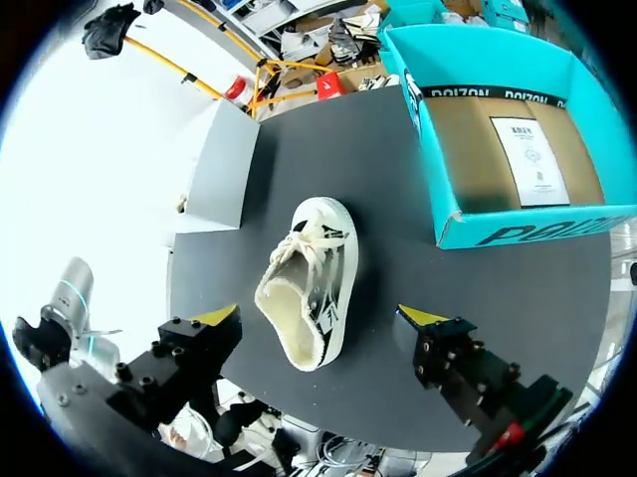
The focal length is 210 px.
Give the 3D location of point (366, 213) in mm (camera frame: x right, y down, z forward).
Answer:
(70, -35, 311)

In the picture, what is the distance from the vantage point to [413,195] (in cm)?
28.0

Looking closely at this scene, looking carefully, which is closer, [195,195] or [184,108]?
[195,195]

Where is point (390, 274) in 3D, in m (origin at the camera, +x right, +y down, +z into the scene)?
(0.098, 0.053, 0.276)

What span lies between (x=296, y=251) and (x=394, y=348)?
194 mm

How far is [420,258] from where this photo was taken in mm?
260

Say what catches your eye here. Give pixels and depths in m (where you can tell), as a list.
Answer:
- shoebox (438, 149): 0.128 m
- paper sheet (533, 160)
- sneaker (309, 277): 0.233 m

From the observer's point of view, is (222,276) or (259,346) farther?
(222,276)

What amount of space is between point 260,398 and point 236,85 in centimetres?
236.3

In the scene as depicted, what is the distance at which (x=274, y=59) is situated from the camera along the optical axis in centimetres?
160.8

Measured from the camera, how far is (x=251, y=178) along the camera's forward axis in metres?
0.460

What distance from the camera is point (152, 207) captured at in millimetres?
531

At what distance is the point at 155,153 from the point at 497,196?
182.7 centimetres

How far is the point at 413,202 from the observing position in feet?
0.913

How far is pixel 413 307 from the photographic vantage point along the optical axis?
252mm

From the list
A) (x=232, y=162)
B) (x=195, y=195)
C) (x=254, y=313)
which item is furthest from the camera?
(x=232, y=162)

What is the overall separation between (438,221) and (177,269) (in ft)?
2.418

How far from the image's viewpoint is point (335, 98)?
389 mm
